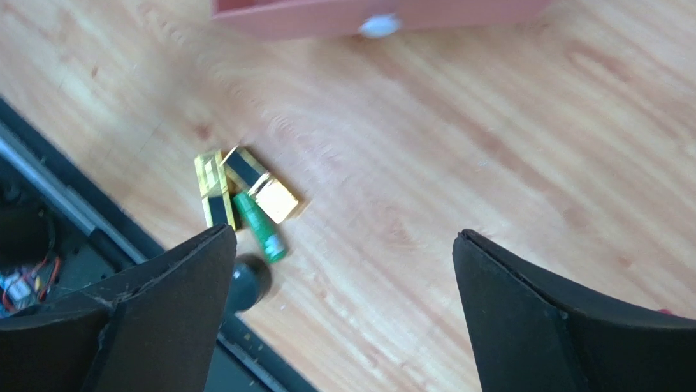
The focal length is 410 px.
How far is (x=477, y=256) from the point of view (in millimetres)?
122

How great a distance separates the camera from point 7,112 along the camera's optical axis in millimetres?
424

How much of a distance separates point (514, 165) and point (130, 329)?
310mm

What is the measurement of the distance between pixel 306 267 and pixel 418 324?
109mm

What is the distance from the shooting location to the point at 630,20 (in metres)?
0.30

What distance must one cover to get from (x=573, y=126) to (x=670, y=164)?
7.4cm

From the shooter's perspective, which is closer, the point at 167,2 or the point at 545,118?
the point at 545,118

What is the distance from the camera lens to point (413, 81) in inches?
13.36

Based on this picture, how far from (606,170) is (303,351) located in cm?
29.8

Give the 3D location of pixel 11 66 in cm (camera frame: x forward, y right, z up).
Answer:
(41.6, -35.0, 13.4)

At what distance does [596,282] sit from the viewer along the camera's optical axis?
326 mm

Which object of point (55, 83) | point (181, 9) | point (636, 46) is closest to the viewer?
point (636, 46)

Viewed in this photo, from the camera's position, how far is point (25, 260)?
1.252 feet

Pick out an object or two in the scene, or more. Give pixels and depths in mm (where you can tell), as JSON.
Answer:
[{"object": "dark round compact", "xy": [248, 283], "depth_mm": 350}, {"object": "green tube", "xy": [259, 227], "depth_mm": 359}, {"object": "open pink drawer", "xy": [391, 0]}]

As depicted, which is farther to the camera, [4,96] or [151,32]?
[4,96]

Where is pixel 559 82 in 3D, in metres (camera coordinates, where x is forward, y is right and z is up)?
(0.318, 0.164, 0.088)

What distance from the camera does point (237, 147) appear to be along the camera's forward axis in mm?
356

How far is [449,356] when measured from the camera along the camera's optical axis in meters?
0.35
